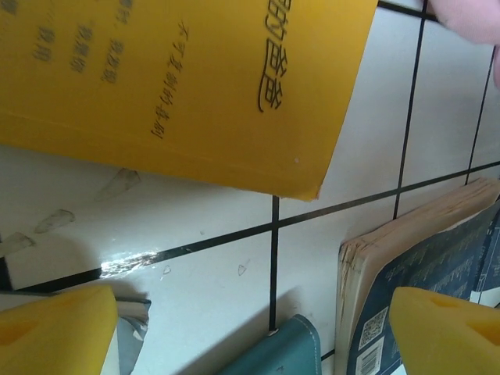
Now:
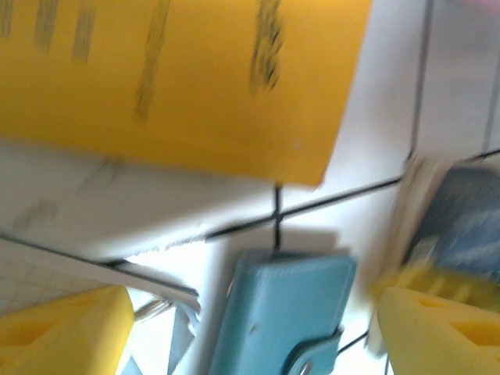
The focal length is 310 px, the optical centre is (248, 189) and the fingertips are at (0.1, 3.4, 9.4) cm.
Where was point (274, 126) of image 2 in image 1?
[276, 144]
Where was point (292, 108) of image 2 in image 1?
[293, 128]
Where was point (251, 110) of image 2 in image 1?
[256, 130]
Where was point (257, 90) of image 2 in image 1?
[262, 112]
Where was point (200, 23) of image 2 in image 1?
[214, 51]
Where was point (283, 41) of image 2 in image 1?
[286, 68]
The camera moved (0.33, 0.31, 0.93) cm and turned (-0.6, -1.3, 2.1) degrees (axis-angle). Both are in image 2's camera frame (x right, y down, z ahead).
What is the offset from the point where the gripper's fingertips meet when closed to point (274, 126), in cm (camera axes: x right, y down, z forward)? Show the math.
Same point in image 1: (276, 144)
Lens distortion: small
With the camera's turn undone = (276, 144) rotated by (0.6, 1.3, -2.1) degrees = (281, 139)
Parallax in y = 139 − 126 = 13 px
Pixels from centre = 139 − 189 = -50 px
Depth = (focal length × move down − pixels from centre × move ahead) ÷ parallax = (310 × 0.31 − (-50) × 0.93) ÷ 13 = (96.1 − (-46.5)) ÷ 13 = 142.6 ÷ 13 = 11.0 cm
Right of the camera = (x − centre x) × depth ÷ focal length = (274 − 248) × 11.0 ÷ 310 = 0.9 cm
Down from the camera = (y − centre y) × depth ÷ focal length = (126 − 189) × 11.0 ÷ 310 = -2.2 cm
From the fingertips = (right, down, depth) − fingertips = (0.9, -2.2, 11.0) − (0.1, 3.4, 9.4) = (0.8, -5.6, 1.6) cm
Would the fingertips close on that exact spot? no
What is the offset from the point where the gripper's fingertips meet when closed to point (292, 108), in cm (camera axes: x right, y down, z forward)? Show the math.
Same point in image 1: (293, 128)
Lens distortion: small
With the camera's turn undone = (293, 128) rotated by (0.6, 1.3, -2.1) degrees = (298, 123)
Parallax in y = 123 − 108 = 15 px
Pixels from centre = 123 − 189 = -66 px
Depth = (focal length × move down − pixels from centre × move ahead) ÷ parallax = (310 × 0.31 − (-66) × 0.93) ÷ 15 = (96.1 − (-61.38)) ÷ 15 = 157.48 ÷ 15 = 10.5 cm
Right of the camera = (x − centre x) × depth ÷ focal length = (292 − 248) × 10.5 ÷ 310 = 1.5 cm
Down from the camera = (y − centre y) × depth ÷ focal length = (108 − 189) × 10.5 ÷ 310 = -2.7 cm
From the fingertips = (right, down, depth) − fingertips = (1.5, -2.7, 10.5) − (0.1, 3.4, 9.4) = (1.4, -6.1, 1.1) cm
Would the fingertips close on that exact spot? no
